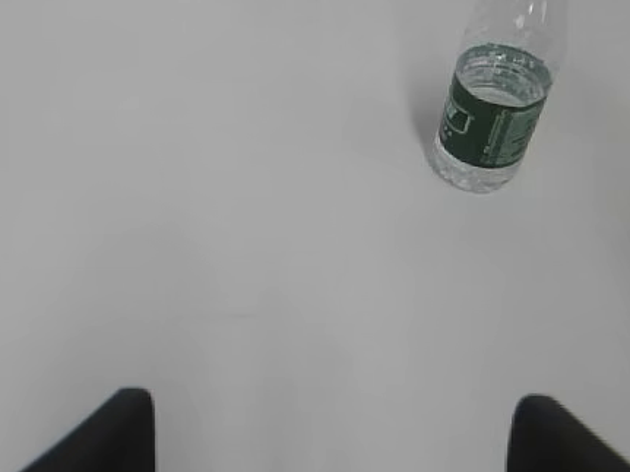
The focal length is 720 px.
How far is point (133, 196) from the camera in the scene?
0.469 metres

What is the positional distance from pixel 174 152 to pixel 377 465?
0.840 feet

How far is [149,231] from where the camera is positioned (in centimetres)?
45.1

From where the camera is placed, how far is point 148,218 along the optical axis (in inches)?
18.02

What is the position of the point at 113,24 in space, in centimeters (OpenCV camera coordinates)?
(-16.4, -17.2, 59.1)

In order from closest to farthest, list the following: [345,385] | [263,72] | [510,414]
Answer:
[510,414], [345,385], [263,72]

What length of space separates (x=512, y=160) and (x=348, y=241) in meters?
0.117

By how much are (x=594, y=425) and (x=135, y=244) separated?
28.3 cm

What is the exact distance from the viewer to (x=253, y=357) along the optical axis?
396mm

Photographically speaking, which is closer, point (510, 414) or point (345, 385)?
point (510, 414)

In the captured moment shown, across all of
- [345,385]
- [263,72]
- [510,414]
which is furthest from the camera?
[263,72]

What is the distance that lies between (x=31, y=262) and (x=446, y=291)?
24.8 centimetres

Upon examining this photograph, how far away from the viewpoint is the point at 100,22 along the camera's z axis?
591 millimetres

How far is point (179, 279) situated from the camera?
1.403 ft

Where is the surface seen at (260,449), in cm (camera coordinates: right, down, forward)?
(-2.7, 10.8, 36.2)

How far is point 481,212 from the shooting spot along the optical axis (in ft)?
1.555

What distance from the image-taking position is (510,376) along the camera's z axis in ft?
1.297

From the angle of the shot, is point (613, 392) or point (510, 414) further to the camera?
point (613, 392)

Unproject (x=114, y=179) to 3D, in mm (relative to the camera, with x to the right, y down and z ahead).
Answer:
(-132, -38, 479)

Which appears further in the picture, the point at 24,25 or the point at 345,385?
the point at 24,25

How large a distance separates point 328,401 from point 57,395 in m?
0.141

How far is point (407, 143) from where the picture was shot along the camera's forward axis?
1.687 feet

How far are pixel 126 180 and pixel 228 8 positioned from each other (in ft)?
0.702
